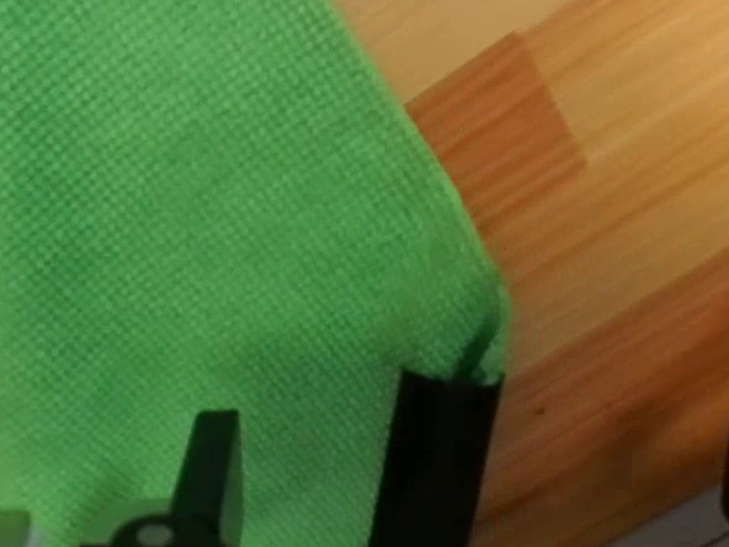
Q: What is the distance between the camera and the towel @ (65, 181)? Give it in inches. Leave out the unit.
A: 6.8
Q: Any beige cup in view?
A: no
